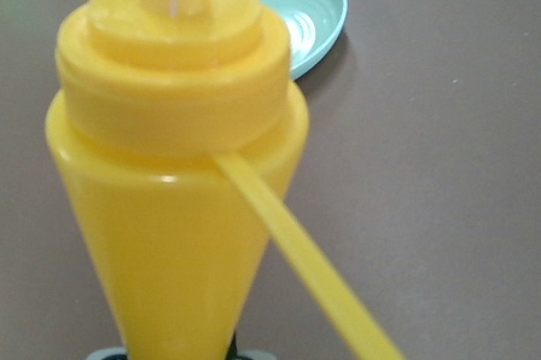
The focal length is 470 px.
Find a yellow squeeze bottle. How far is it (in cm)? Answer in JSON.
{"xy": [173, 58], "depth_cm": 8.3}
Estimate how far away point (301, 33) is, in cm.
41.0
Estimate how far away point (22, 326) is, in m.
0.30
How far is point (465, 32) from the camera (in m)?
0.36
